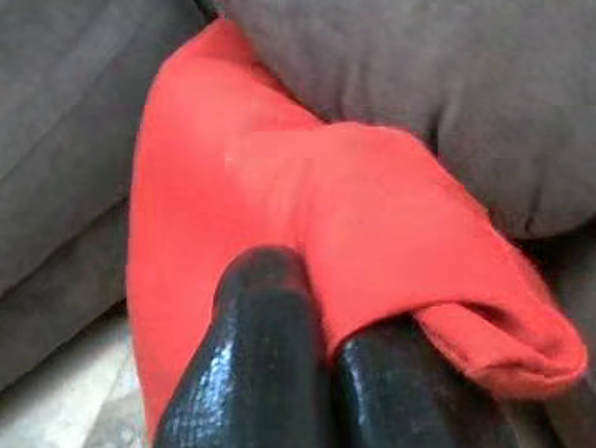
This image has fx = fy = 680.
From where the camera stands, is pixel 2,357 or pixel 581,170 closer?
pixel 581,170
From where the camera stands, is pixel 433,320 or pixel 225,45 closer?
pixel 433,320
From where the camera stands, is pixel 357,432 or pixel 435,105 closer?
pixel 357,432
what depth is pixel 471,52 at
I need it in inches. No need to be exact.
8
